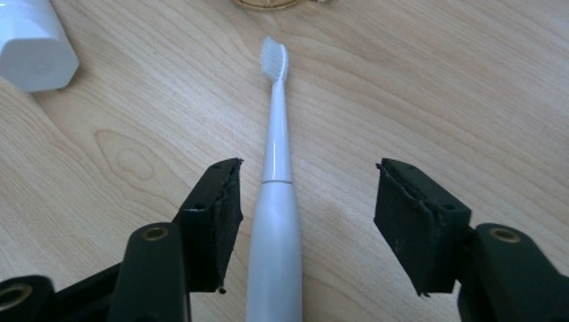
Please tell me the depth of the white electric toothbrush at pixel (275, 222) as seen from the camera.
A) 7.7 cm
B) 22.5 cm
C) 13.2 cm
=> C)
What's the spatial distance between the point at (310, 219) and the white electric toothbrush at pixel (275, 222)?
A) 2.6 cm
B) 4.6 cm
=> A)
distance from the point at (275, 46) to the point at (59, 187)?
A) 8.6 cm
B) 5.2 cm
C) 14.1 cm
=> C)
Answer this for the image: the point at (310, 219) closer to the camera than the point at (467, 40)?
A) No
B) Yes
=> B)
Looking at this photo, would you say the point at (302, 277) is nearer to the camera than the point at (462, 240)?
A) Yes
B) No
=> B)
